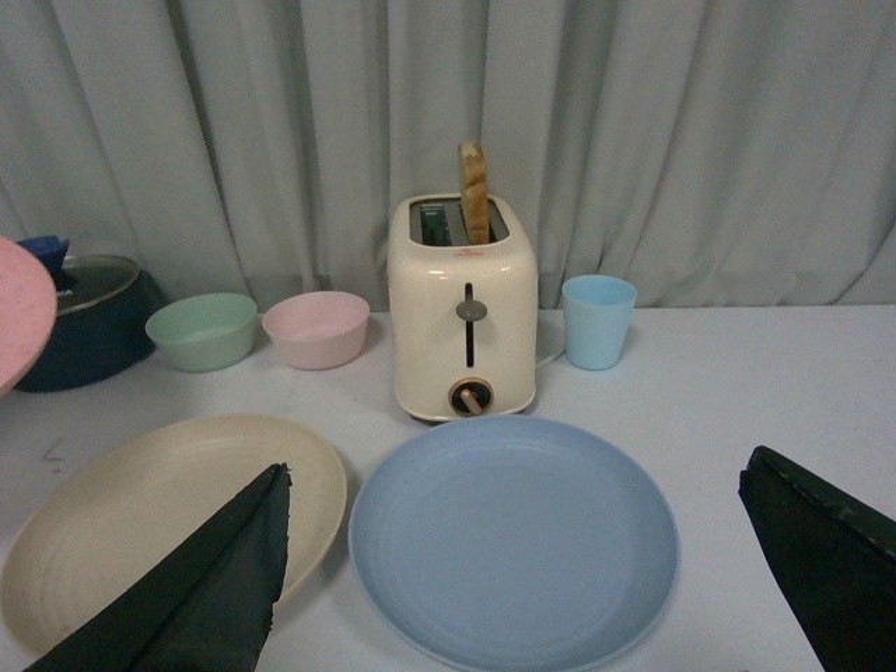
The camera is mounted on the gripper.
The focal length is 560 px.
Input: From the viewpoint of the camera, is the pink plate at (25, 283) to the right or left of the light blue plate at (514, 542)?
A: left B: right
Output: A: left
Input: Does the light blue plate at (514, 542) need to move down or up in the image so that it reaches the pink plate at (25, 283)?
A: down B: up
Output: B: up
